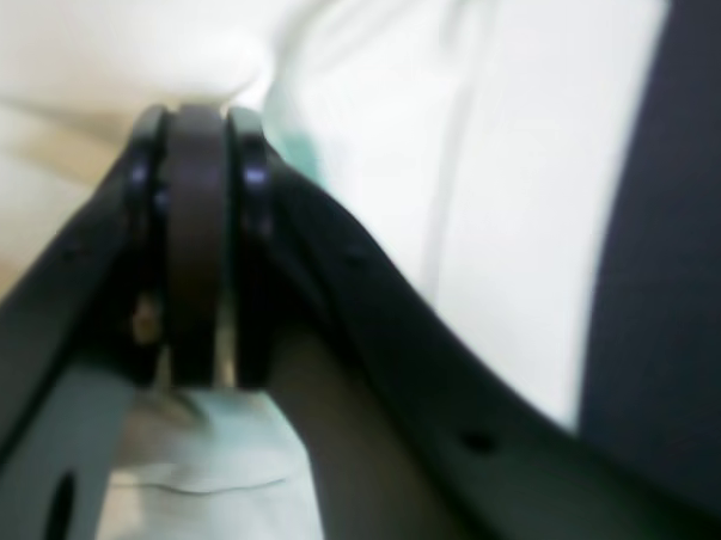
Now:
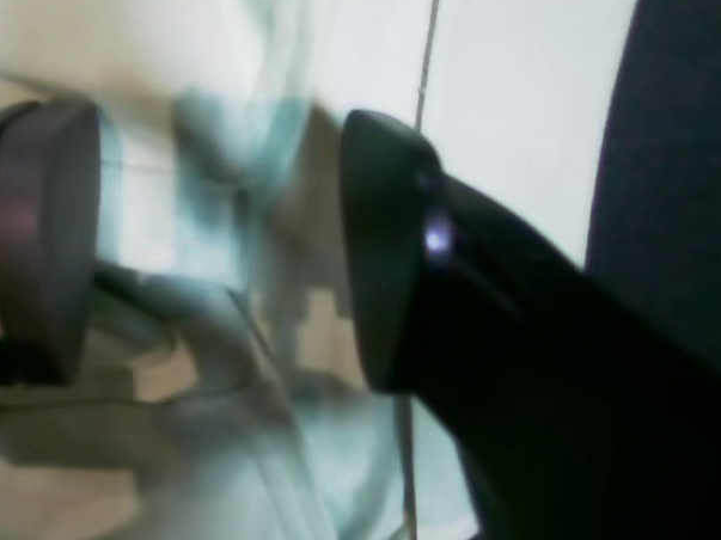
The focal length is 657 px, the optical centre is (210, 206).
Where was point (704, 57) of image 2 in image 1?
[674, 208]
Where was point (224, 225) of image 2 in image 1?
hidden
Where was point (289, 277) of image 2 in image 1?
hidden
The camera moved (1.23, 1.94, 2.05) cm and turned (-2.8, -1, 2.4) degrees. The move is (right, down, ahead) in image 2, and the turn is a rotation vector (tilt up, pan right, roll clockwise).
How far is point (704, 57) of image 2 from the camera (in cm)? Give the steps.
In image 1: (674, 208)
Lens distortion: small
Without the rotation = (674, 208) rotated by (2.8, 1, -2.4) degrees = (691, 156)
Disparity in y = 156 - 57 = 99 px
Pixels from centre = 156 - 206 = -50 px
Depth = (focal length * move down - pixels from centre * move ahead) / disparity = (657 * 1.94 - (-50) * 2.05) / 99 = (1274.58 - (-102.5)) / 99 = 1377.08 / 99 = 13.9 cm
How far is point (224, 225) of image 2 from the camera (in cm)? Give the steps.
In image 1: hidden, so can't triangulate
Estimated depth ≈ 12.5 cm
